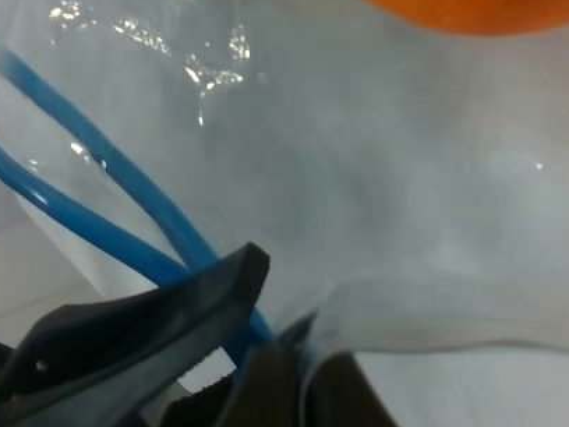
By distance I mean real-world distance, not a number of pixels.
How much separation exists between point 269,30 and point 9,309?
119.3 centimetres

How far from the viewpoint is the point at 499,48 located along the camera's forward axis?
0.21 metres

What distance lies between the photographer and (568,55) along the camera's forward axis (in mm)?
196

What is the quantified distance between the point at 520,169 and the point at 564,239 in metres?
0.02

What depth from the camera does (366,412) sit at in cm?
9.7

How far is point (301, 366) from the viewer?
0.354 ft

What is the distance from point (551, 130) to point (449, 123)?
3.2 centimetres

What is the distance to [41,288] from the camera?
1.39 meters

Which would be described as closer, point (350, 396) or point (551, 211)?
point (350, 396)

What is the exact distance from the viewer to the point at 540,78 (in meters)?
0.21

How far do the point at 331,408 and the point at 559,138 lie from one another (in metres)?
0.13

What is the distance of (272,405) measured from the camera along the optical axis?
3.85 inches

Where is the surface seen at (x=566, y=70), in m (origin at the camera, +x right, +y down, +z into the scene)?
(0.066, -0.033, 0.198)

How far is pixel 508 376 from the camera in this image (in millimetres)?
257

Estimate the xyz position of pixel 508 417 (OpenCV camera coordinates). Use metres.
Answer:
(0.068, 0.062, 0.265)

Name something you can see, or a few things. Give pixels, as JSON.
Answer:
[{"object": "bag", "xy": [424, 212]}]
